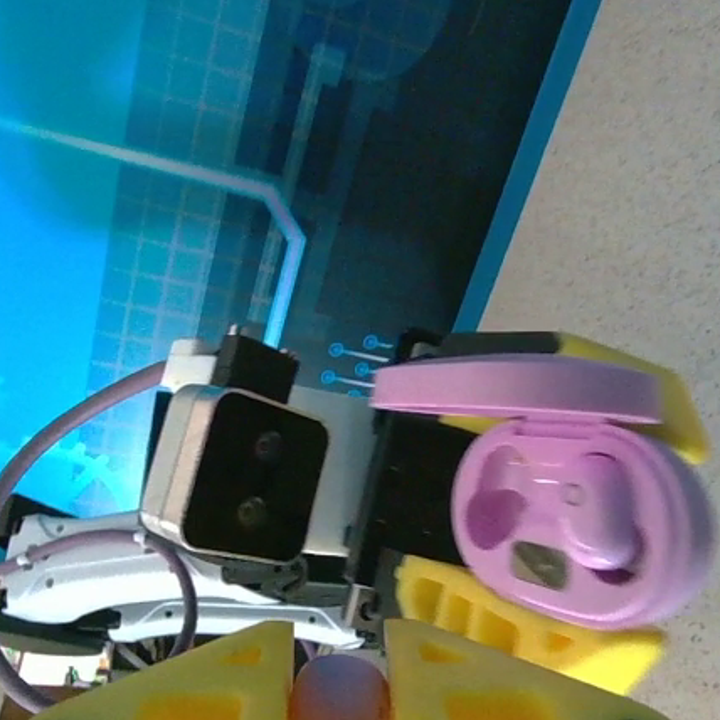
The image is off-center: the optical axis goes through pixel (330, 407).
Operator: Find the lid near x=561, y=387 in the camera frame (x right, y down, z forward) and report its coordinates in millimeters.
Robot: (38, -3, 109)
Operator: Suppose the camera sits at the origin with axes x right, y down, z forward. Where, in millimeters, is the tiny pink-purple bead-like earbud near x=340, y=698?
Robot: (1, 36, 81)
